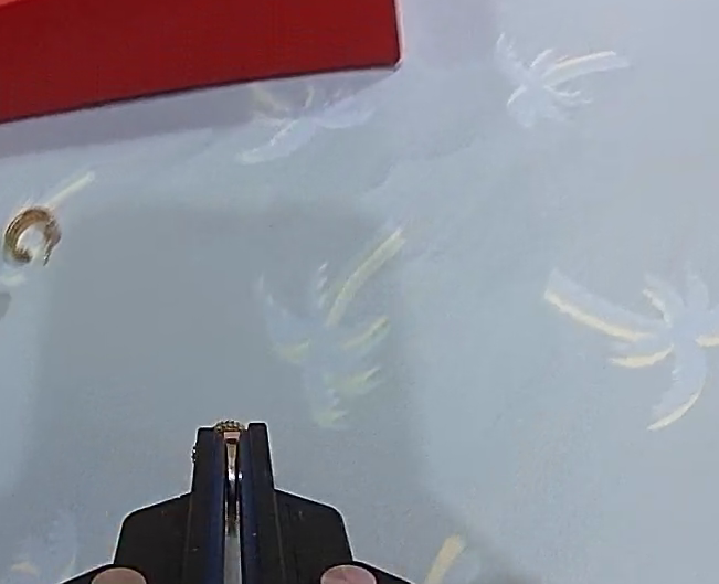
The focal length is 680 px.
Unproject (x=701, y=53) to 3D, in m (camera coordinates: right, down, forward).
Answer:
(0.123, -0.080, 0.208)

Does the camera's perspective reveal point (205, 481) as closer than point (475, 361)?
Yes

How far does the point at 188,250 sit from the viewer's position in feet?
0.61

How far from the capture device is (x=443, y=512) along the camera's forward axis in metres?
0.14

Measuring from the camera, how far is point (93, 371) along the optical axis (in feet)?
0.55

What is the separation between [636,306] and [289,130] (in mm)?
113

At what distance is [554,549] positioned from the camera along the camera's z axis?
0.436ft

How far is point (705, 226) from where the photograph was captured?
171 millimetres

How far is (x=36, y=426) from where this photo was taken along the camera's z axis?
0.523ft

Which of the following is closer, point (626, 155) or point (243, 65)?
point (626, 155)

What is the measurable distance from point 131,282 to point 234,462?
0.291ft

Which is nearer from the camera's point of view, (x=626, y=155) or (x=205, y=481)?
(x=205, y=481)

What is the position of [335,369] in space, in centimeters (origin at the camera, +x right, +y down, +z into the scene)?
(-0.6, 1.8, 16.1)

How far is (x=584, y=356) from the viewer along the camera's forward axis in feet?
0.51

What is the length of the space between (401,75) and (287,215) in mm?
64

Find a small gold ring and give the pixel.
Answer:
(230,431)

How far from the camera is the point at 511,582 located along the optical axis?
13.0cm

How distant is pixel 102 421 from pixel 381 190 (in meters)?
0.10
